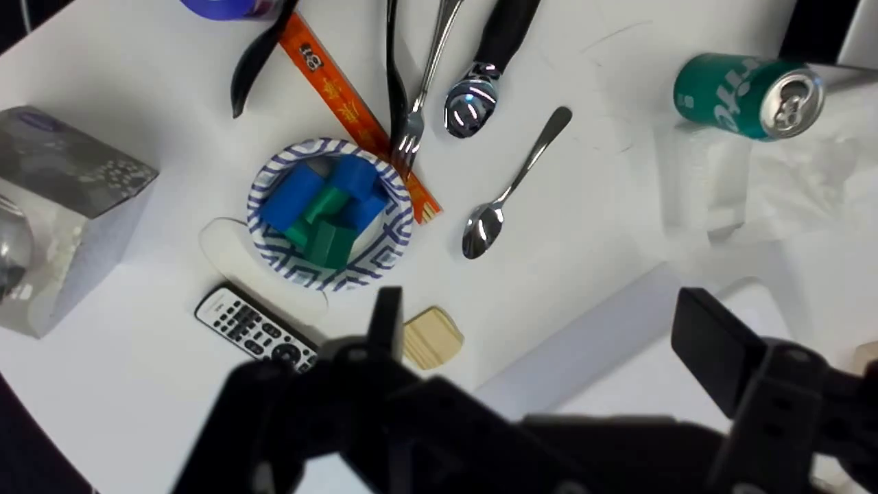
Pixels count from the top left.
Would a ruler show the blue-striped white bowl as wider than 0.2 m?
Answer:
No
Depth of the green cylinder from the viewer?
Answer:
Looks like 0.425 m.
In this image, is the green cylinder narrower than 0.1 m?
Answer:
Yes
Jaw opening for the green block at (330, 242)?
Answer:
Roughly 0.038 m.
